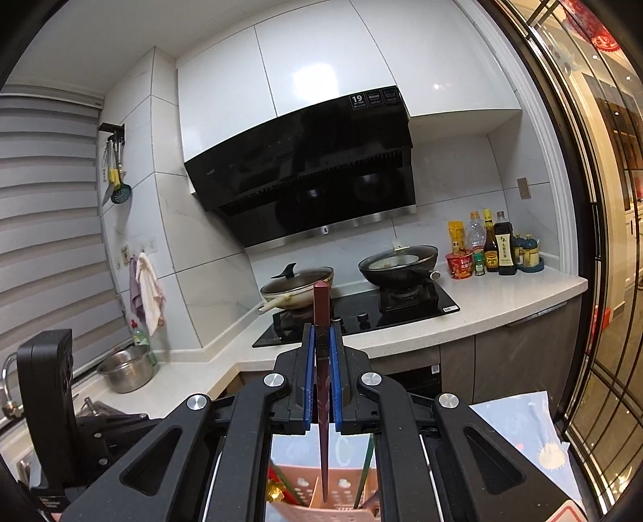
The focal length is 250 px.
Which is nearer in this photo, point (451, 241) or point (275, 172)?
point (275, 172)

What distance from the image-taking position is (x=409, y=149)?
82.0 centimetres

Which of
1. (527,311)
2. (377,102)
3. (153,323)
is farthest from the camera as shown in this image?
(153,323)

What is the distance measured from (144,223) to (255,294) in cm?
71.6

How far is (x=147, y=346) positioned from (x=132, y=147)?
0.846 m

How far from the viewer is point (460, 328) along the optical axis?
0.630m

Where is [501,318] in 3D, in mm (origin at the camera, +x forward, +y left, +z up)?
(598, -535, -144)

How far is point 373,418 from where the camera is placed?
0.064 m

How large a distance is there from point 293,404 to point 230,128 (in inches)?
40.57

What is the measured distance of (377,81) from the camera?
693 millimetres

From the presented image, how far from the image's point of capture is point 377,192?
1.041 meters

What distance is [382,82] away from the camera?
69.1 cm

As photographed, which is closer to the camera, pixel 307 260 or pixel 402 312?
pixel 402 312

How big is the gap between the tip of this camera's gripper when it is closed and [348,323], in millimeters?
777

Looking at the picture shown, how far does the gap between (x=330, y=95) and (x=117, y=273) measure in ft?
3.887

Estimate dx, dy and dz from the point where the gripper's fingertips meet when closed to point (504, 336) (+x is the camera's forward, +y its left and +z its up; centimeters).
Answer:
(48.7, -57.1, -17.4)

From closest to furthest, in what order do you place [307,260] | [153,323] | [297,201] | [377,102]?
[377,102] → [153,323] → [297,201] → [307,260]

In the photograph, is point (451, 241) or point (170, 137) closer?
point (170, 137)

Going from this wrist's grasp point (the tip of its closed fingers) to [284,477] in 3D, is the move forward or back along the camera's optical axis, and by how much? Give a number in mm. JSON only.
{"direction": "forward", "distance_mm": 119}

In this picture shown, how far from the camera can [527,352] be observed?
60.9cm

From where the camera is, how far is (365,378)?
0.078m

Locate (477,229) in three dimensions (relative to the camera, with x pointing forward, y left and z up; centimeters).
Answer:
(102.3, -73.8, 19.4)

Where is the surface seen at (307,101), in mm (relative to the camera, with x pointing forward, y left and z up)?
(755, 57, 614)

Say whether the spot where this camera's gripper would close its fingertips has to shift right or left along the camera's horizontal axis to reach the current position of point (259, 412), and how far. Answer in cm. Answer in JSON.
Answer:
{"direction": "left", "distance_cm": 2.0}

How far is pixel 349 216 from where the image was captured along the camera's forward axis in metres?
1.134

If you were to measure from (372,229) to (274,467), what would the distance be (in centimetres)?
110.1

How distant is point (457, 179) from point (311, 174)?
2.464 ft
